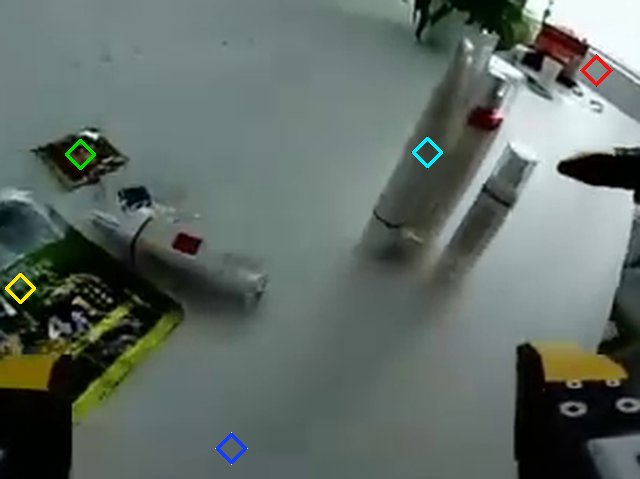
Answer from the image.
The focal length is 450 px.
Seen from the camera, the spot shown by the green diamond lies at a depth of 12.6 in.
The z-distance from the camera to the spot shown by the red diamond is 76.0 in.
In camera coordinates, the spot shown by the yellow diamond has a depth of 8.6 in.
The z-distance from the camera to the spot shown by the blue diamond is 8.3 in.
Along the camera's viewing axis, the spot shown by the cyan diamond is 11.7 in out.
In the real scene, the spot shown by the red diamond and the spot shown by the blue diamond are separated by 98.3 in, point to point.
